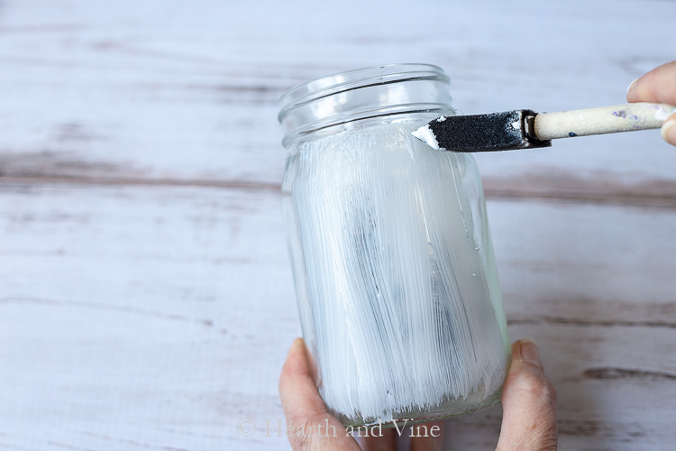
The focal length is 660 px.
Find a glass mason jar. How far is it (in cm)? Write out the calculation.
Location: (390, 251)
Edges: (352, 72), (425, 418)
Size in pixels = sqrt((425 - 352)**2 + (418 - 72)**2) = 354 px
Real size ~ 13.6 cm
Distance = focal length * real size / size in pixels = 660 * 13.6 / 354 = 25.4 cm
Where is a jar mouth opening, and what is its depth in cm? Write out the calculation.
Location: (362, 96)
Edges: (279, 112), (449, 79)
Size in pixels = sqrt((449 - 279)**2 + (112 - 79)**2) = 173 px
Real size ~ 6.8 cm
Distance = focal length * real size / size in pixels = 660 * 6.8 / 173 = 25.9 cm
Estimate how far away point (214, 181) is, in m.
0.351
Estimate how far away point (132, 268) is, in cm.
34.5
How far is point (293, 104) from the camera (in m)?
0.268
